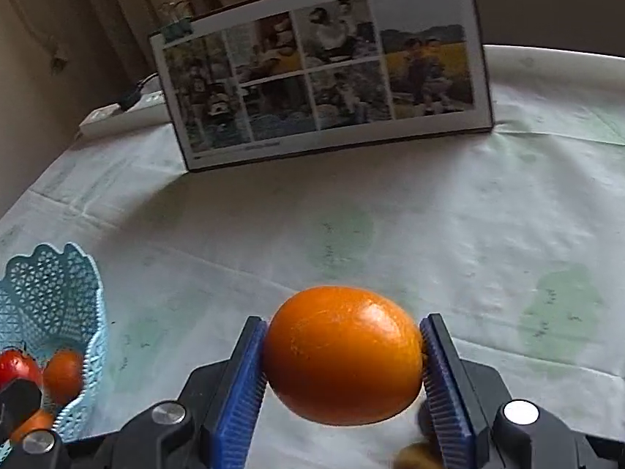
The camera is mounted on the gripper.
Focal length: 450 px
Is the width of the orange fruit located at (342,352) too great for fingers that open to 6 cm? no
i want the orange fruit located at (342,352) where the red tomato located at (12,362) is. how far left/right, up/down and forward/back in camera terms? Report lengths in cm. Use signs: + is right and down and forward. -15.0, 3.6, 5.5
